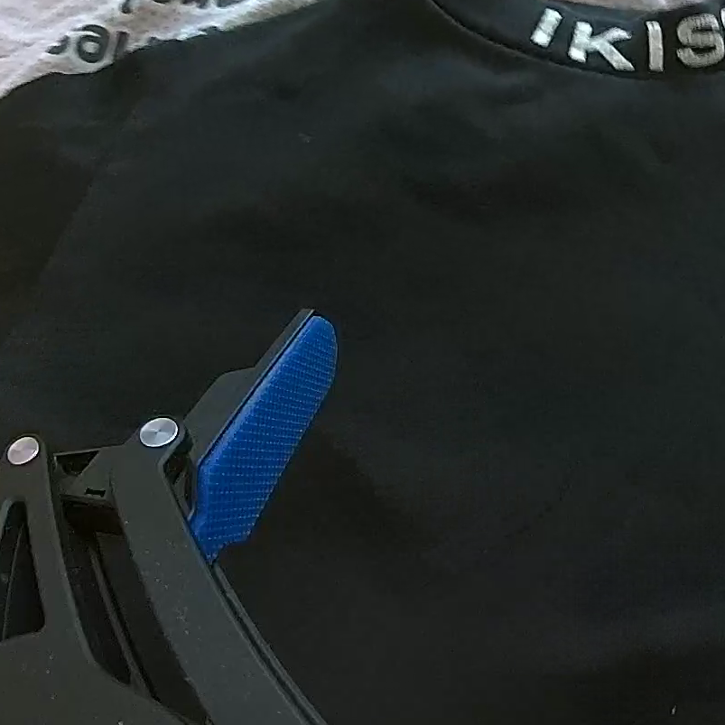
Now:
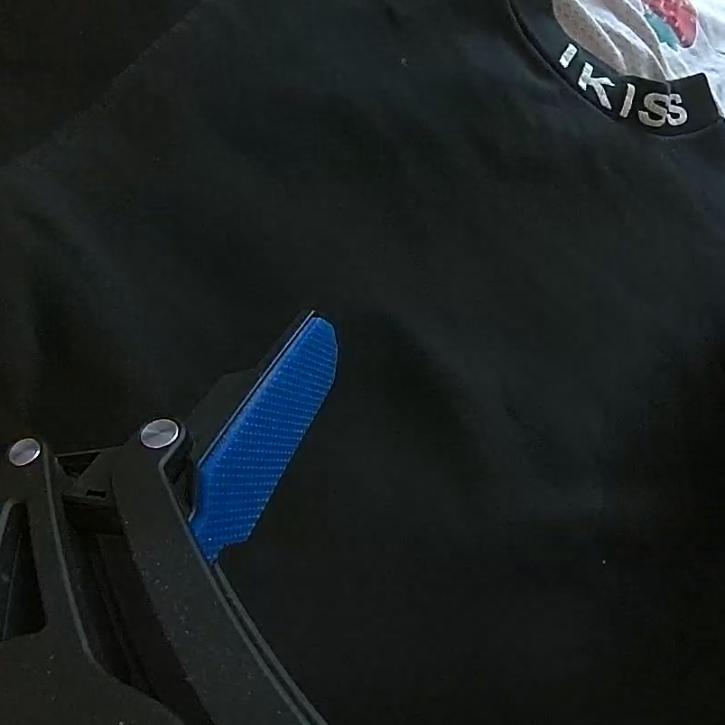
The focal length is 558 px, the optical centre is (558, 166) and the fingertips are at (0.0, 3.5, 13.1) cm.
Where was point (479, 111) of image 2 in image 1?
[415, 151]
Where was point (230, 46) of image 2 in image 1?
[126, 205]
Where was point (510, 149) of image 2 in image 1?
[468, 180]
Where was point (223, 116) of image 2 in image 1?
[126, 278]
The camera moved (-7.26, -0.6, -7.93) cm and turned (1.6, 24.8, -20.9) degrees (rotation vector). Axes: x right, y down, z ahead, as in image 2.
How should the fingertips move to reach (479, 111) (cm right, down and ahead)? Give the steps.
In image 1: (415, 151)
Lens distortion: small
Without the rotation = (415, 151) rotated by (-1.6, -24.8, 20.9) degrees = (128, 52)
Shift in x = 128 − 479 = -351 px
Pixels from centre = 128 − 558 = -430 px
Depth = (focal length × move right − pixels from centre × move ahead) ÷ shift = (558 × (-7.26) − (-430) × (-7.93)) ÷ (-351) = (-4051.08 − 3409.9) ÷ (-351) = -7460.98 ÷ (-351) = 21.3 cm
Right of the camera = (x − centre x) × depth ÷ focal length = (479 − 558) × 21.3 ÷ 558 = -3.0 cm
Down from the camera = (y − centre y) × depth ÷ focal length = (111 − 166) × 21.3 ÷ 558 = -2.1 cm
Offset = (right, down, depth) − fingertips = (-3.0, -2.1, 21.3) − (0.0, 3.5, 13.1) = (-3.0, -5.6, 8.2) cm
If I closed now, would that point be between the fingertips? no
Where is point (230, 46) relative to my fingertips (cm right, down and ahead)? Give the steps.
In image 1: (126, 205)
Lens distortion: too large to triangulate
Depth ≈ 14.6 cm
Right of the camera ≈ -10.0 cm
Down from the camera ≈ -3.7 cm
Offset = (right, down, depth) − fingertips = (-10.0, -3.7, 14.6) − (0.0, 3.5, 13.1) = (-10.0, -7.2, 1.5) cm
If I closed now, would that point be between the fingertips? no
